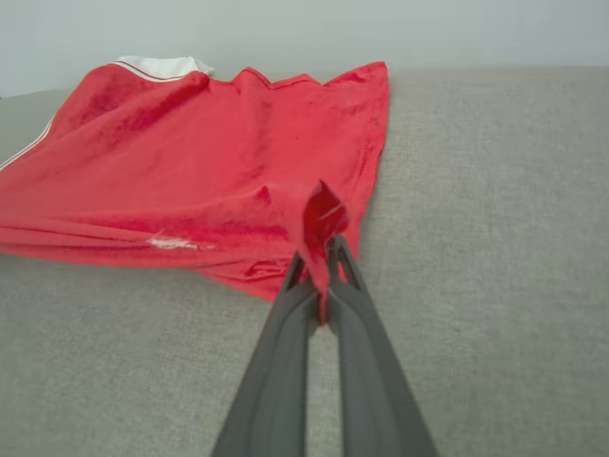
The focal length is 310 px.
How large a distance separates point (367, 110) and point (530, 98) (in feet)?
0.472

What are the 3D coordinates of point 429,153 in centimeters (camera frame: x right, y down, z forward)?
(9.8, -5.9, 24.0)

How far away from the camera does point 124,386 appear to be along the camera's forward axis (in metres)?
0.192

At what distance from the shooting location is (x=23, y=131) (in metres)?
0.410

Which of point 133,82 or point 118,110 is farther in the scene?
point 133,82

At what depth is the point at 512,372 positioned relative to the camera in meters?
0.154

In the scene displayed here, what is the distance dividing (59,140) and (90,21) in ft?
1.318

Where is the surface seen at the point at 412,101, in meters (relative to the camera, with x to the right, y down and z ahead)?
(0.101, -0.118, 0.284)

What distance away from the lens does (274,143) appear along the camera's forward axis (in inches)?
10.99

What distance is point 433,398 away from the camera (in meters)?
0.156

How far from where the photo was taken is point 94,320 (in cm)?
21.8

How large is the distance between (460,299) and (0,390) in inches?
12.07

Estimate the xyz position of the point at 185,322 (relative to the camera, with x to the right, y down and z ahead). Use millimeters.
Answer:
(-76, 60, 203)

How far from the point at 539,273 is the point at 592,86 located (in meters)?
0.214

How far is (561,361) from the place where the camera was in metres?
0.152

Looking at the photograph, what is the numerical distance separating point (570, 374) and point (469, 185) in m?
0.127

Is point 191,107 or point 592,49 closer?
point 191,107

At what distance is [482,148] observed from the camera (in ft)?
0.768

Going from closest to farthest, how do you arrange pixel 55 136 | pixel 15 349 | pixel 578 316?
pixel 578 316
pixel 15 349
pixel 55 136

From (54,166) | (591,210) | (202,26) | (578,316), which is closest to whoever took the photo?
(578,316)

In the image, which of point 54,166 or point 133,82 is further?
point 133,82

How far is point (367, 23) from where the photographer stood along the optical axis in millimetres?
451
